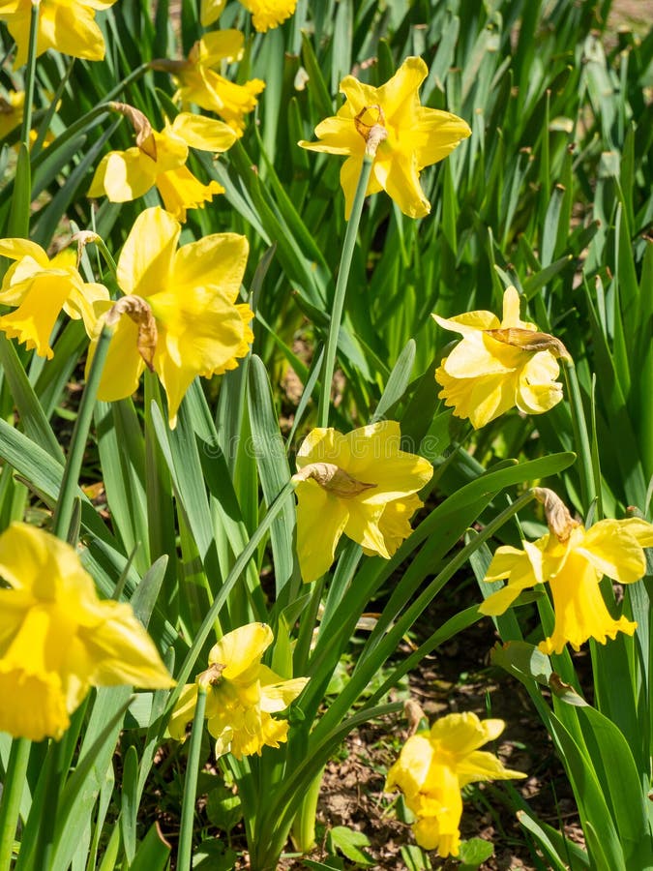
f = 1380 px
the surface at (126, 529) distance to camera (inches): 30.1
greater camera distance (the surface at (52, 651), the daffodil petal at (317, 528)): daffodil petal at (317, 528)
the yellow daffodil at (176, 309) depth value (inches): 22.4
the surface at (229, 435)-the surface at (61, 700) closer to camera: surface at (61, 700)
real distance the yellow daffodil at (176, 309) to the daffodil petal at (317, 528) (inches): 5.1
